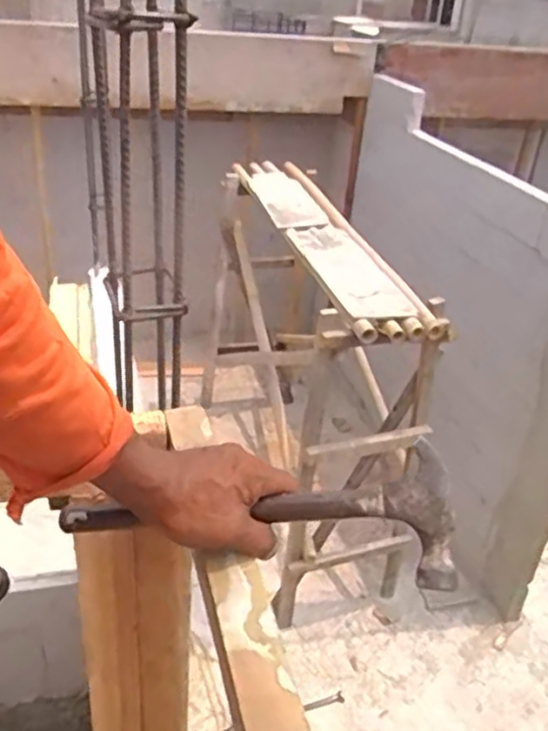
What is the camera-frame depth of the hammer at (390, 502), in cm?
48.2
